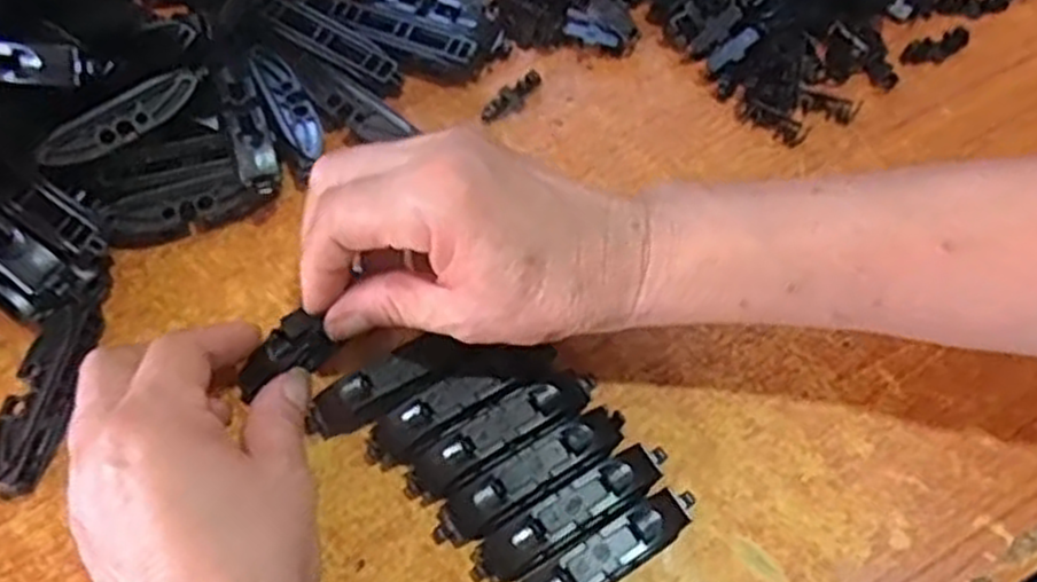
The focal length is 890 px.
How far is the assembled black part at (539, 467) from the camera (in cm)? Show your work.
Endpoints: (434, 538), (620, 415)
True size ~ 8.5 cm
Size in the image = sqrt((620 - 434)**2 + (538 - 415)**2) = 223 px
Distance = focal length * true size / size in the image = 890 * 8.5 / 223 = 33.9 cm
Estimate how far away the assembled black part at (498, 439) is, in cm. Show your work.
Endpoints: (409, 491), (586, 378)
True size ~ 8.2 cm
Size in the image = sqrt((586 - 409)**2 + (491 - 378)**2) = 210 px
Distance = focal length * true size / size in the image = 890 * 8.2 / 210 = 34.8 cm
